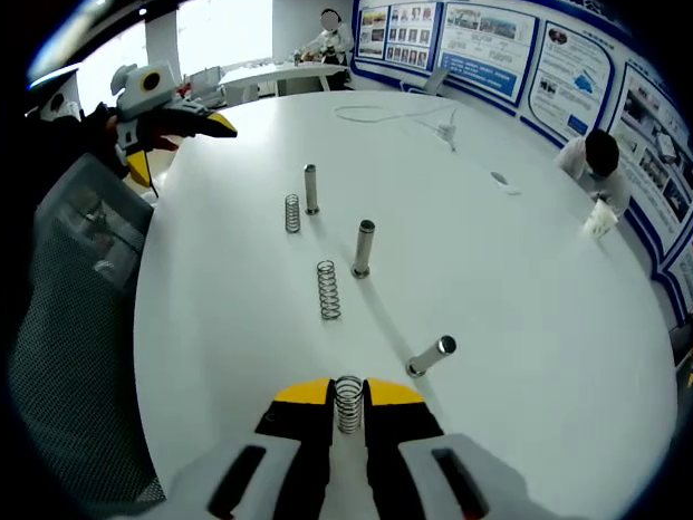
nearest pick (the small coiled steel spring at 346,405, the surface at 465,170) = the small coiled steel spring at 346,405
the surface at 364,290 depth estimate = 8.0 inches
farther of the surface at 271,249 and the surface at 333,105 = the surface at 333,105
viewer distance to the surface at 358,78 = 137.0 inches
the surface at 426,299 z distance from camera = 7.9 inches
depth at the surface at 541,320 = 7.3 inches
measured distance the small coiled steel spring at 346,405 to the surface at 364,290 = 4.2 inches
